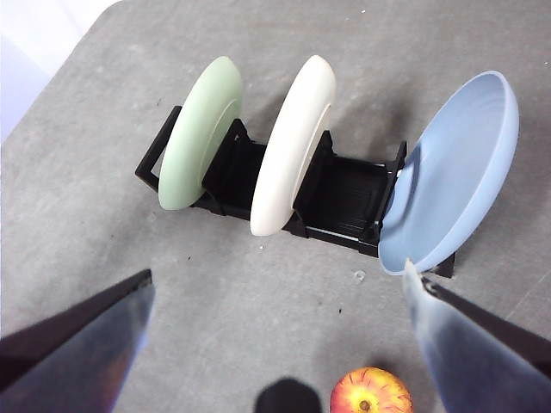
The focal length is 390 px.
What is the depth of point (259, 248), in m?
0.492
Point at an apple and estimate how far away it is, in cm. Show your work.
Location: (369, 391)
Endpoints: (333, 389), (407, 389)
Apparent span = 407 - 333 = 74 px
Physical span ~ 6.2 cm
Distance from the camera = focal length * physical span / apparent span = 390 * 6.2 / 74 = 32.7 cm
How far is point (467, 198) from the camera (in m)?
0.270
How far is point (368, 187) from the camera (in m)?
0.477
